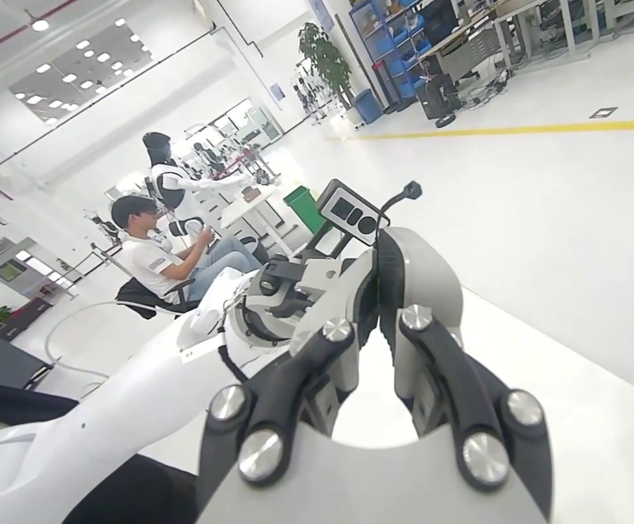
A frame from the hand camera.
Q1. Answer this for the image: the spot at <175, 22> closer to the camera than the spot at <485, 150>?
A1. No

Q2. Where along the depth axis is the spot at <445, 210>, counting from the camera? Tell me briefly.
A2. 6.6 ft or so.

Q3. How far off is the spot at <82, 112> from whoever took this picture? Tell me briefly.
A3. That's 19.5 ft.

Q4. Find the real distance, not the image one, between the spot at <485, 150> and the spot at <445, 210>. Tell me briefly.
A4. Close to 2.6 ft.

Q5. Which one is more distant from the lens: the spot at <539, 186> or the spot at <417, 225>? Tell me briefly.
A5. The spot at <417, 225> lies farther out.

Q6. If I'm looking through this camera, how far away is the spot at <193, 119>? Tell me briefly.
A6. It's about 20.4 ft away.

